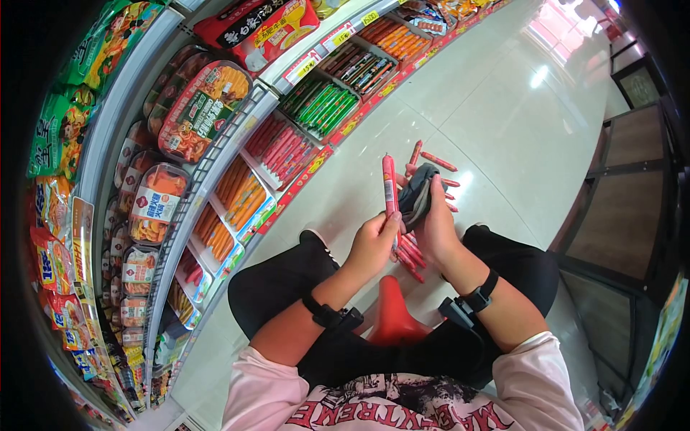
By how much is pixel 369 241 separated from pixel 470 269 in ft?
0.553

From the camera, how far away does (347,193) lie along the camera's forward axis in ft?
2.959

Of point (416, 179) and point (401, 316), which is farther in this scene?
point (401, 316)

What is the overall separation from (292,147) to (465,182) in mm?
702

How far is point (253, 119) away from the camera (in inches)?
15.35

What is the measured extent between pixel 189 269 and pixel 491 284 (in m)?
1.135

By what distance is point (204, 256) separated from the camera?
0.750 meters

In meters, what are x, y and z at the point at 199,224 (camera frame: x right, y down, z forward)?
(-0.669, 0.005, 0.757)

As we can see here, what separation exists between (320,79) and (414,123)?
1.412 feet

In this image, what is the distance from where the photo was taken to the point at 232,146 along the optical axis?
0.403 metres

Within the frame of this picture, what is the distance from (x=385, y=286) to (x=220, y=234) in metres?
0.691

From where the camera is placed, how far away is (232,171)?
2.339ft

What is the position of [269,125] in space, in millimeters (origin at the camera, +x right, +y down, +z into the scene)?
(-332, -367, 723)

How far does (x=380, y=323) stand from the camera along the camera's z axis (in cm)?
64.1

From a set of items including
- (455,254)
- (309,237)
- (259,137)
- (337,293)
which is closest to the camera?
(455,254)

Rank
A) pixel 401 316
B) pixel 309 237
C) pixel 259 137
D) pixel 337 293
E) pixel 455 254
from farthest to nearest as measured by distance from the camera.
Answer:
pixel 309 237, pixel 259 137, pixel 401 316, pixel 337 293, pixel 455 254

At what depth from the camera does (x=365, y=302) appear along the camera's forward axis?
0.913 m

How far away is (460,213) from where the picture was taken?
0.862 meters

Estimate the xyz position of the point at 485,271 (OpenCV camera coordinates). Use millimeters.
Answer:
(202, 77, 305)

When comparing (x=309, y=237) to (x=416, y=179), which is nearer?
(x=416, y=179)

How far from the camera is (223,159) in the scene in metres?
0.405

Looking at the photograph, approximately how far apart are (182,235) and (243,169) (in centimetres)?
35.5

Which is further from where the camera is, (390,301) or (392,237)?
(390,301)
